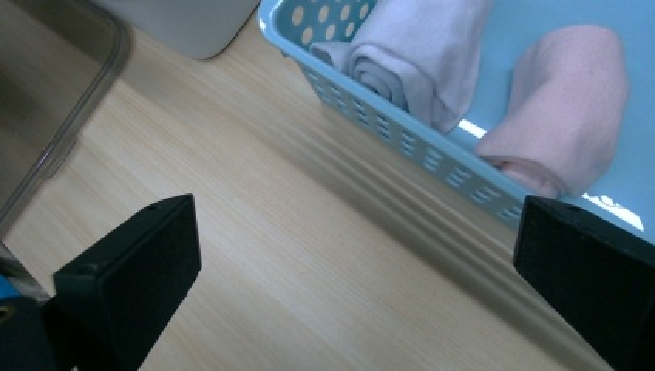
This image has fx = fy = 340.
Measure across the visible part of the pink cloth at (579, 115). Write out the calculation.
Physical size ~ 5.9 cm
Endpoints: (513, 83), (617, 134)
Size in the image = sqrt((617 - 513)**2 + (134 - 83)**2) = 116 px
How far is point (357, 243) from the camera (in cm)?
21.0
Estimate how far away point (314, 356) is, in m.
0.20
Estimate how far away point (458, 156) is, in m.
0.12
